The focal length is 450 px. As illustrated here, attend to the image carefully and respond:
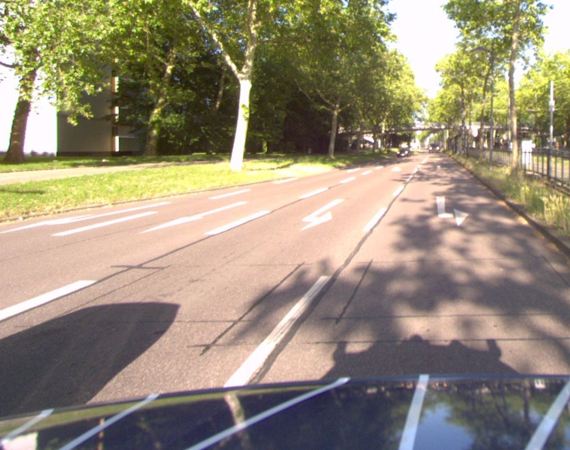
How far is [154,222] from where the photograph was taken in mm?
12376

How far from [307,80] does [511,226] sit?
3981cm

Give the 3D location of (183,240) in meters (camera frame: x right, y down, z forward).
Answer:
(-1.77, 0.24, 9.84)

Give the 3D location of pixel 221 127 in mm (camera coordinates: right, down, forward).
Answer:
(-4951, -8251, 40498)

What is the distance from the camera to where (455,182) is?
1813 cm

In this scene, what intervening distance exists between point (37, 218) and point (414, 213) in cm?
918

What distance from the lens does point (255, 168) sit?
27.4m

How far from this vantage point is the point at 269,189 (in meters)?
19.5

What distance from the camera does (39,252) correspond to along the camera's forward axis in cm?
971

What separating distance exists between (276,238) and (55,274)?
10.8 feet

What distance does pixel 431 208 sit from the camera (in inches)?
448

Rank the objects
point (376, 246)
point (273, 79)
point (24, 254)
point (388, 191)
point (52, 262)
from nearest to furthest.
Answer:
point (376, 246)
point (52, 262)
point (24, 254)
point (388, 191)
point (273, 79)

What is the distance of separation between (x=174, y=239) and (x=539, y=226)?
277 inches

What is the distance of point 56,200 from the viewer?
1503cm

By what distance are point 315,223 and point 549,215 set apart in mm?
5183

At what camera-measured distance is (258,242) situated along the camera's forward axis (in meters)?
9.01

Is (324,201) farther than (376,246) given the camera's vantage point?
Yes

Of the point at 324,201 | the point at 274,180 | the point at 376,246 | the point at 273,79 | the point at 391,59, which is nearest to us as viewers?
the point at 376,246

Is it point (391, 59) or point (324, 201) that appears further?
point (391, 59)

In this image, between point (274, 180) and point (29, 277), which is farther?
point (274, 180)

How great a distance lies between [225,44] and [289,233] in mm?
20958

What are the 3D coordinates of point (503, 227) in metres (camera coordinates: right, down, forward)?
(4.17, 0.15, 8.10)

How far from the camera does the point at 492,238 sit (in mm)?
7391
